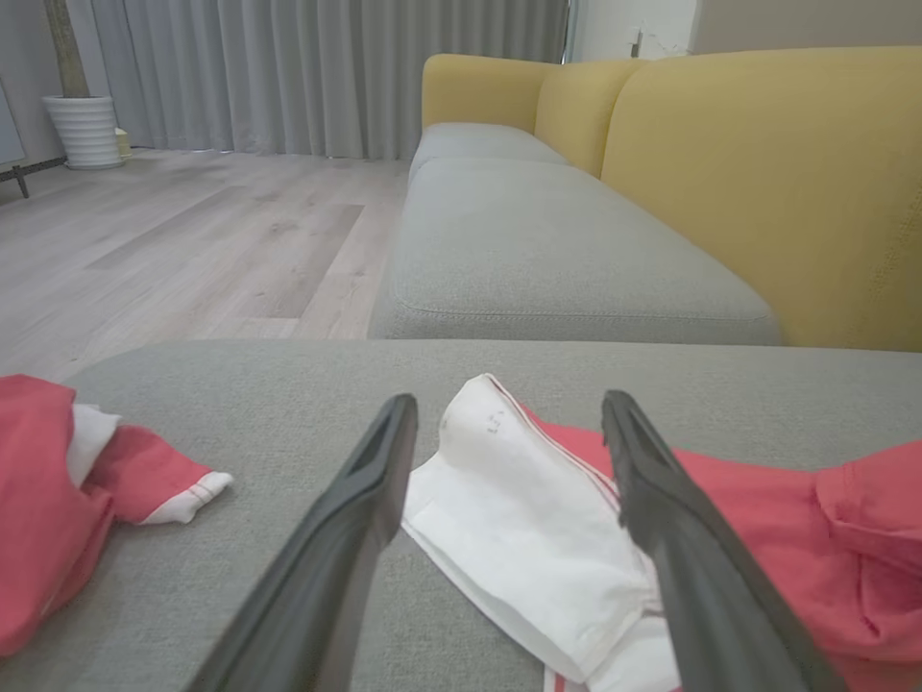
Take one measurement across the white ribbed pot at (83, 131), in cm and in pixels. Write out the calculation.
Real size ≈ 29.3 cm
Opposite edges: (59, 135), (116, 126)
Size in pixels = √((116 - 59)² + (135 - 126)²) = 58 px
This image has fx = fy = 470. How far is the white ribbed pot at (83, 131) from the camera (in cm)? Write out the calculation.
Depth = focal length × real size / size in pixels = 470 × 29.3 / 58 = 237.4 cm
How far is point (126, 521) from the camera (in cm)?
22.2
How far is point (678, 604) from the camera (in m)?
0.068
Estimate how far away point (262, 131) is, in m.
3.259
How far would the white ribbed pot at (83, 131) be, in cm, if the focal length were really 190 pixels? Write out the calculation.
Depth = focal length × real size / size in pixels = 190 × 29.3 / 58 = 96.0 cm
